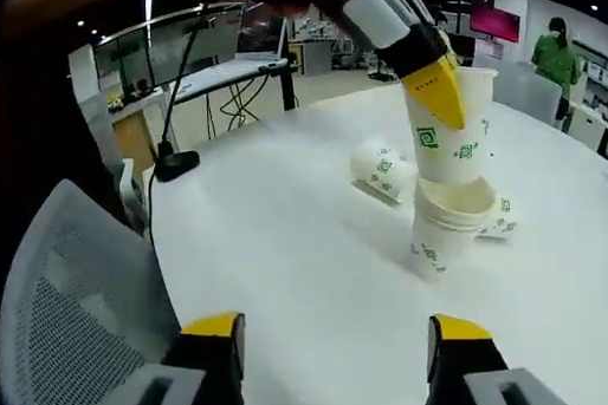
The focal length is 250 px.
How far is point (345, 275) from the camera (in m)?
0.254
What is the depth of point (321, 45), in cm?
431.0
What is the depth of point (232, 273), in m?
0.256
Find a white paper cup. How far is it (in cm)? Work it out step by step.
Position in the image: (379, 165)
Edge pixels: (371, 186), (396, 151)
Apparent span = √((396 - 371)² + (186 - 151)²) = 43 px
Actual span ≈ 5.9 cm
Depth = focal length × actual span / apparent span = 250 × 5.9 / 43 = 34.3 cm
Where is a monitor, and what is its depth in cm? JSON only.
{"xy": [490, 20], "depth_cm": 181.6}
